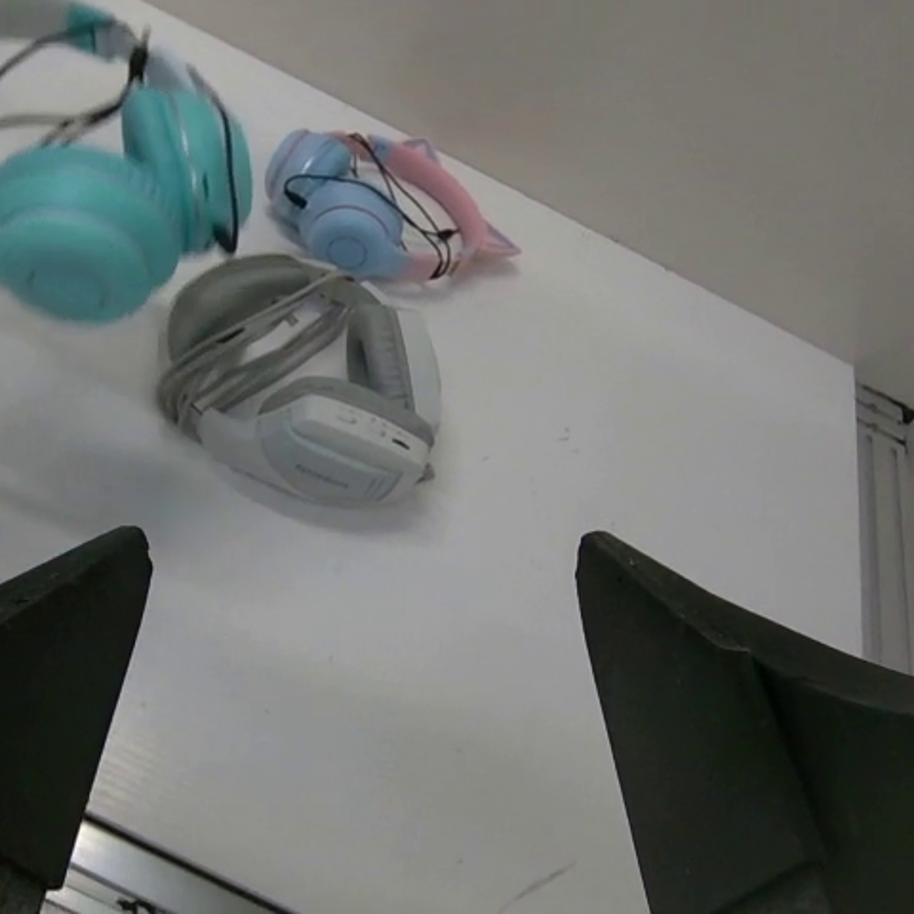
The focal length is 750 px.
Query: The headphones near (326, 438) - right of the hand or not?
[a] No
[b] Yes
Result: [a] No
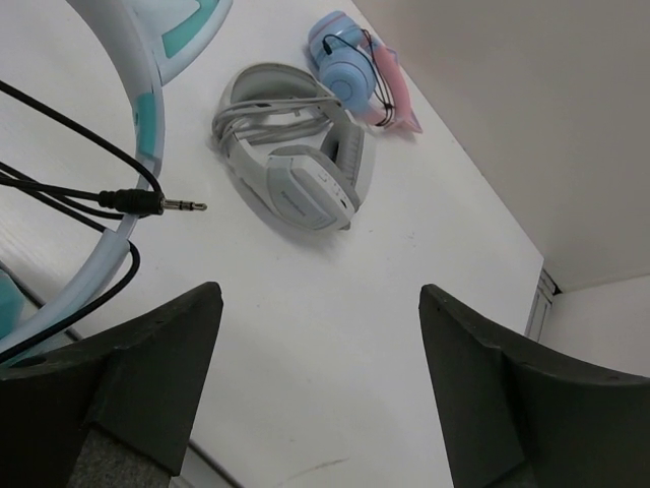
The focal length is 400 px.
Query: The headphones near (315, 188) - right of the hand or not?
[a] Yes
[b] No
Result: [b] No
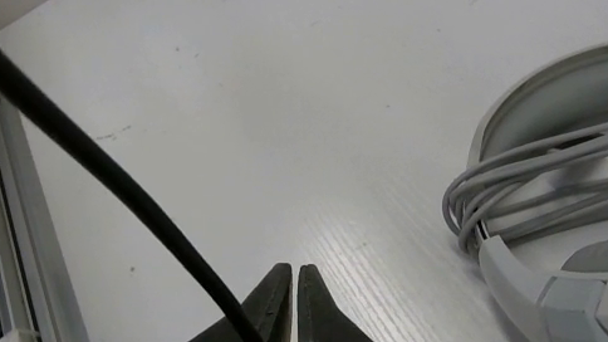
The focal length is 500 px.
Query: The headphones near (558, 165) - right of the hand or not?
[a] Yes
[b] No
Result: [a] Yes
